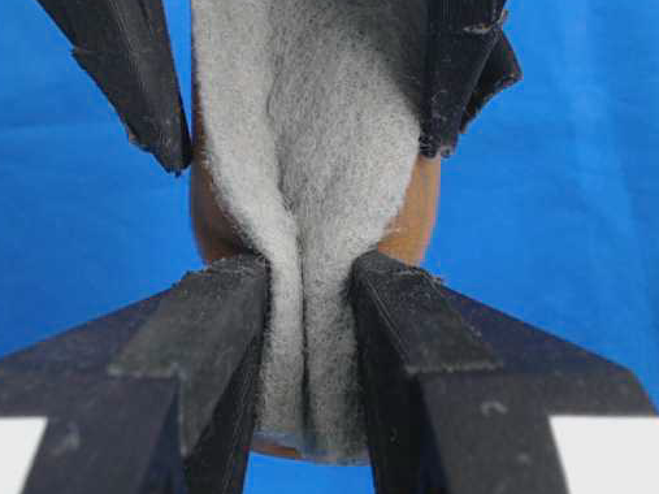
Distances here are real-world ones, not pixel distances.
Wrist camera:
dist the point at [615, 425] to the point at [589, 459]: 6mm
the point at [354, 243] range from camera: 149mm
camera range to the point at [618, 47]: 313mm
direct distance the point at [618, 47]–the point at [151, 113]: 222mm
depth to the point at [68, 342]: 102mm
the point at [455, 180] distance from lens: 307mm
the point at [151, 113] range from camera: 150mm
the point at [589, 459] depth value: 74mm
